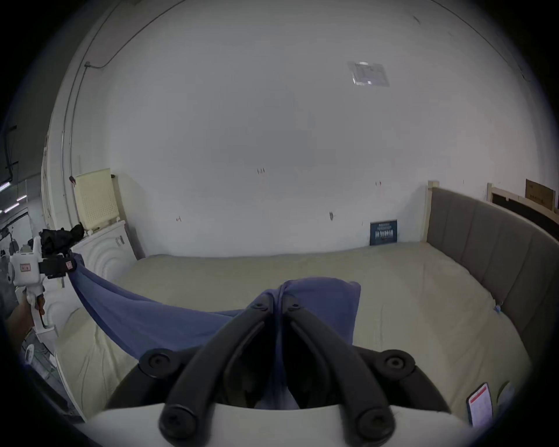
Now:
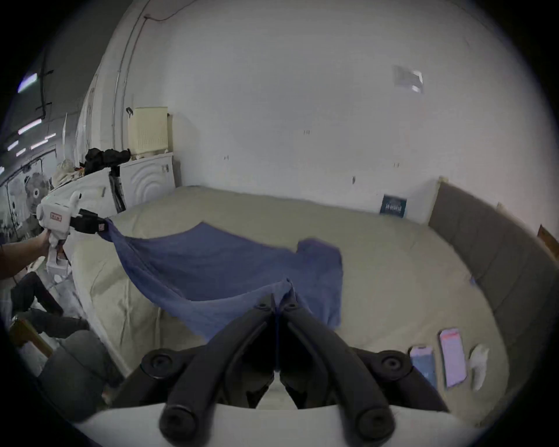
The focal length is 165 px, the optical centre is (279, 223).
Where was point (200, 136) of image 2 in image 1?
[147, 198]
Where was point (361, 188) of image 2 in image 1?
[342, 223]
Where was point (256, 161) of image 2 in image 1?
[211, 218]
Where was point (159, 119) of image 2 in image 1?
[104, 184]
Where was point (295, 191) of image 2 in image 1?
[264, 246]
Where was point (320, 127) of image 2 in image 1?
[276, 161]
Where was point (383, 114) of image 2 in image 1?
[350, 125]
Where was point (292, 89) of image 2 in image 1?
[233, 120]
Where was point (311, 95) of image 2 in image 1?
[257, 123]
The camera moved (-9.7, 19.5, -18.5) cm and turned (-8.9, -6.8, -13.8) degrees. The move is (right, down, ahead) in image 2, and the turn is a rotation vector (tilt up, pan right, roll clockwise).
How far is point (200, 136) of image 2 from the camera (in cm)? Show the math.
Match in image 1: (147, 198)
Lens distortion: too large to triangulate
Depth by eye: about 122.5 cm
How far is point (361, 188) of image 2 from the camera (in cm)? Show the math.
Match in image 1: (342, 223)
Lens distortion: too large to triangulate
Depth by eye: about 98.9 cm
